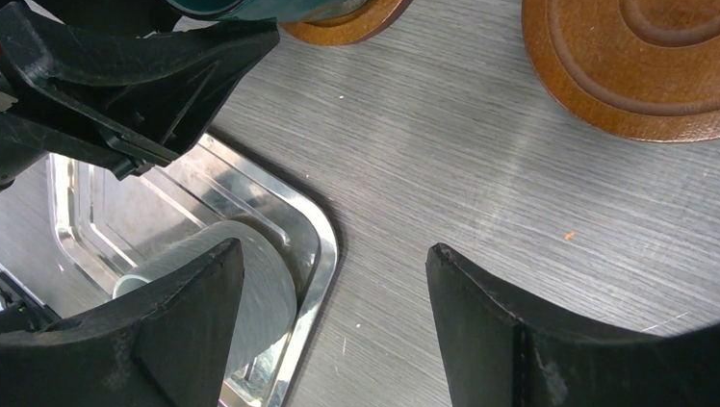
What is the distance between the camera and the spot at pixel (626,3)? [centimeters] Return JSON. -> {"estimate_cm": 15.9}
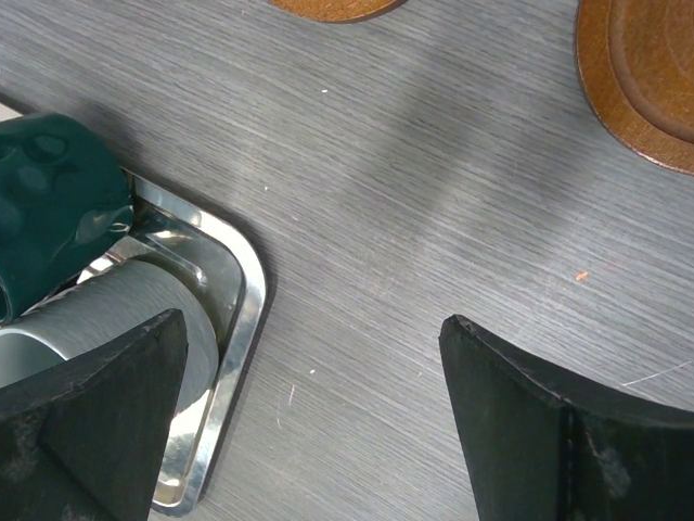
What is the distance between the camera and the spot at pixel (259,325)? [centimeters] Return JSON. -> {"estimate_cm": 26.9}
